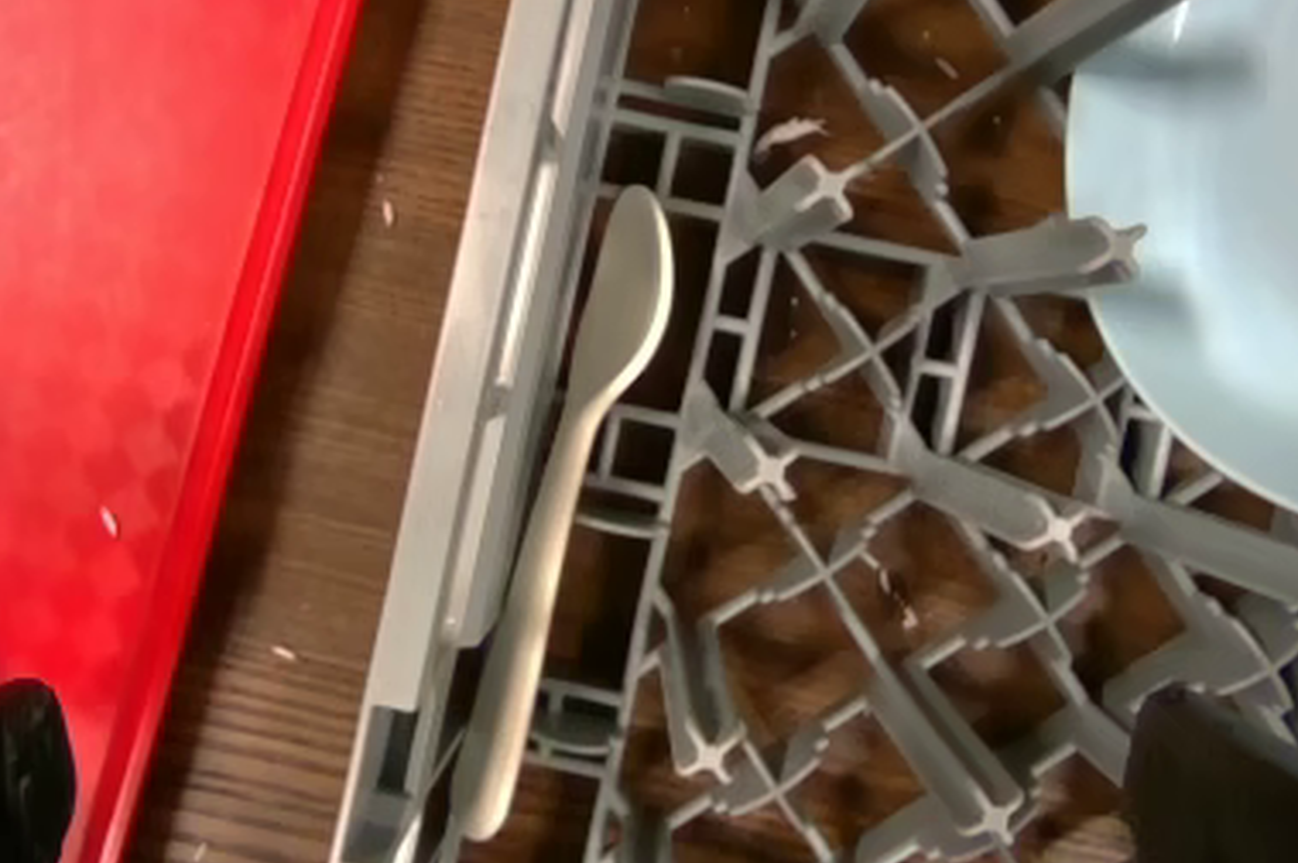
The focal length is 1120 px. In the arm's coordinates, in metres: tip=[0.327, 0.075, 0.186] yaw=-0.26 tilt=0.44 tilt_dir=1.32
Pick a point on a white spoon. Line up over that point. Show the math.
White spoon: pixel (628, 299)
Spot straight below the gripper: (604, 484)
Offset right in the image: about 0.006 m
Offset up in the image: about 0.045 m
Image right, in the arm's axes = (cos(yaw), sin(yaw)) = (cos(-0.26), sin(-0.26)) = (0.966, -0.257)
Image up, in the arm's axes = (-sin(yaw), cos(yaw)) = (0.257, 0.966)
Move = offset right * image right + offset up * image up = 0.006 * (0.966, -0.257) + 0.045 * (0.257, 0.966) = (0.017, 0.042) m
New position = tip + move = (0.327, 0.075) + (0.017, 0.042) = (0.344, 0.117) m
Distance to move = sqrt(0.017^2 + 0.042^2) = 0.045 m
Already lined up (within 0.02 m)? 0.045 >= 0.02, so no
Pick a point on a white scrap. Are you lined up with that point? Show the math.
White scrap: pixel (796, 128)
Spot straight below the gripper: (604, 484)
Offset right in the image: about 0.050 m
Offset up in the image: about 0.090 m
Image right, in the arm's axes = (cos(yaw), sin(yaw)) = (cos(-0.26), sin(-0.26)) = (0.966, -0.257)
Image up, in the arm's axes = (-sin(yaw), cos(yaw)) = (0.257, 0.966)
Move = offset right * image right + offset up * image up = 0.050 * (0.966, -0.257) + 0.090 * (0.257, 0.966) = (0.071, 0.074) m
New position = tip + move = (0.327, 0.075) + (0.071, 0.074) = (0.398, 0.149) m
Distance to move = sqrt(0.071^2 + 0.074^2) = 0.103 m
Lined up (within 0.02 m)? 0.103 >= 0.02, so no
